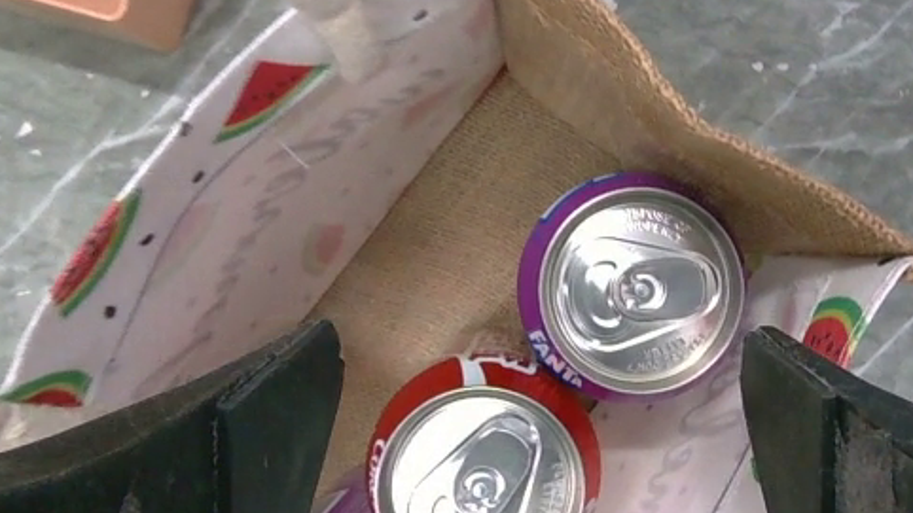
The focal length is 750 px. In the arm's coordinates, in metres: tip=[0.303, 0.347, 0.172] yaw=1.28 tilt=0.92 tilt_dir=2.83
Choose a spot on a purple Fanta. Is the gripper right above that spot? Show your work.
Purple Fanta: at (643, 288)
Spot straight below the gripper: (552, 321)
Offset right in the picture ≈ 0.024 m
Offset up in the picture ≈ 0.008 m
Picture right, in the arm's axes = (cos(yaw), sin(yaw)) = (cos(1.28), sin(1.28)) = (0.287, 0.958)
Picture up, in the arm's axes = (-sin(yaw), cos(yaw)) = (-0.958, 0.287)
Move = offset right × picture right + offset up × picture up = 0.024 × (0.287, 0.958) + 0.008 × (-0.958, 0.287) = (-0.001, 0.025) m
New position = tip + move = (0.303, 0.347) + (-0.001, 0.025) = (0.302, 0.372) m
Distance to move = √((-0.001)² + 0.025²) = 0.025 m
Lined up (within 0.02 m)? 0.025 ≥ 0.02, so no
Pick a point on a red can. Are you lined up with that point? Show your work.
Red can: at (485, 487)
Spot straight below the gripper: (552, 321)
Offset right in the picture ≈ -0.017 m
Offset up in the picture ≈ -0.043 m
Picture right, in the arm's axes = (cos(yaw), sin(yaw)) = (cos(1.28), sin(1.28)) = (0.287, 0.958)
Picture up, in the arm's axes = (-sin(yaw), cos(yaw)) = (-0.958, 0.287)
Move = offset right × picture right + offset up × picture up = -0.017 × (0.287, 0.958) + (-0.043) × (-0.958, 0.287) = (0.036, -0.029) m
New position = tip + move = (0.303, 0.347) + (0.036, -0.029) = (0.339, 0.318) m
Distance to move = √(0.036² + (-0.029)²) = 0.046 m
Lined up (within 0.02 m)? 0.046 ≥ 0.02, so no
